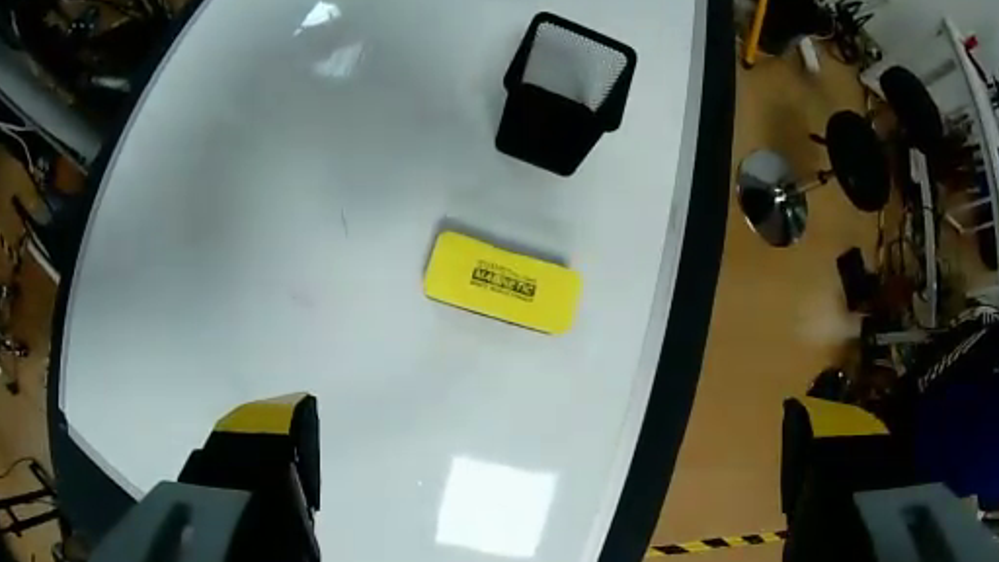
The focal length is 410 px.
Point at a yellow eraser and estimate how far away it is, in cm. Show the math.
Location: (477, 276)
Edges: (429, 261), (576, 308)
Apparent size = sqrt((576 - 429)**2 + (308 - 261)**2) = 154 px
Actual size ~ 11.0 cm
Distance = focal length * actual size / apparent size = 410 * 11.0 / 154 = 29.3 cm
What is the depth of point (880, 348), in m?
1.330
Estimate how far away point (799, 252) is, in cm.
138.1
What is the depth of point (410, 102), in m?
0.331
